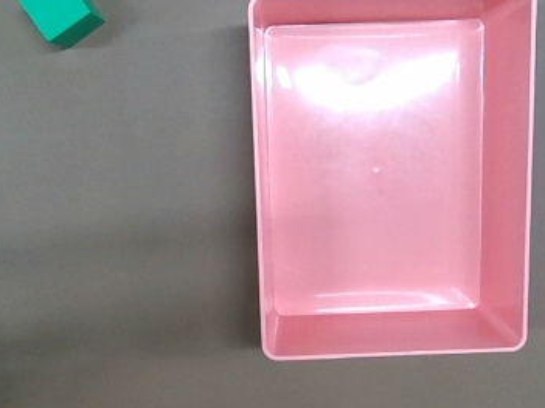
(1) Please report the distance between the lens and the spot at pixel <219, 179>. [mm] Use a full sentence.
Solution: The depth at the spot at pixel <219, 179> is 623 mm.
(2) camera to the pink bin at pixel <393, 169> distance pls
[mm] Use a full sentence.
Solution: From where the picture was taken, the pink bin at pixel <393, 169> is about 619 mm away.
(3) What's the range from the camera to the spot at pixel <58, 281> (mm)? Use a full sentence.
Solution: The spot at pixel <58, 281> sits 638 mm from the camera.
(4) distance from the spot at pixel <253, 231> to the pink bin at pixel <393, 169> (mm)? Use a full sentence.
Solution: A string stretched from the spot at pixel <253, 231> to the pink bin at pixel <393, 169> would measure 158 mm.
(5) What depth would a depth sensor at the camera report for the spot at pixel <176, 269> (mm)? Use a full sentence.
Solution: The distance from the camera to the spot at pixel <176, 269> is 635 mm.
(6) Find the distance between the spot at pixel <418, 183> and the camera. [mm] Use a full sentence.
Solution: In camera coordinates, the spot at pixel <418, 183> has a depth of 621 mm.
